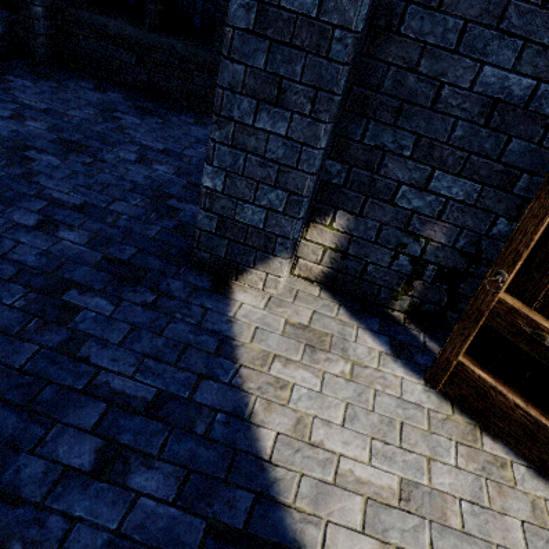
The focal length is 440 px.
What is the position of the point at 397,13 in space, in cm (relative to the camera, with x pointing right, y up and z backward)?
(76, 162, -251)

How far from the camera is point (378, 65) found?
2715 millimetres

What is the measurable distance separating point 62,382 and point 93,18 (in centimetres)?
534

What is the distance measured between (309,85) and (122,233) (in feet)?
6.88

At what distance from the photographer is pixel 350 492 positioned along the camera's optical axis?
2557mm

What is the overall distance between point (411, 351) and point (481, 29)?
2345 millimetres

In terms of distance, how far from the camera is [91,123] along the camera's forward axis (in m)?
5.31

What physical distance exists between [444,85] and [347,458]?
2392 millimetres

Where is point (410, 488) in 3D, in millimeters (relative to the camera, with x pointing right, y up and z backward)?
(795, -1217, -2642)

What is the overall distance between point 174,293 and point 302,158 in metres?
1.41

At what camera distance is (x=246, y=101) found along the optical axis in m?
2.80

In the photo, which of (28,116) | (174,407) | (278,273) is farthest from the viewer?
(28,116)

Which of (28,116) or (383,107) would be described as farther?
(28,116)

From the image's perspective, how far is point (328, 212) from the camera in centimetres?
343

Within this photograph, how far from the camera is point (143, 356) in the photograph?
9.74ft

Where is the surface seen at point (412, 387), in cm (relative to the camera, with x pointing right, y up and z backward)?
(101, -80, -322)

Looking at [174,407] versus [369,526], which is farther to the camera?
[174,407]

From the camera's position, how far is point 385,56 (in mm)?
2671

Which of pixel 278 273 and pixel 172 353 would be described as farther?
pixel 278 273

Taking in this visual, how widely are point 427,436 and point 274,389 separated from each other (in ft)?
3.43

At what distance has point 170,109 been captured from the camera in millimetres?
6198

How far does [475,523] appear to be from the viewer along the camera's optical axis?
256 cm

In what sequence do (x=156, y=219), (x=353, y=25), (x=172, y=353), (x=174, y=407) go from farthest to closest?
1. (x=156, y=219)
2. (x=172, y=353)
3. (x=174, y=407)
4. (x=353, y=25)
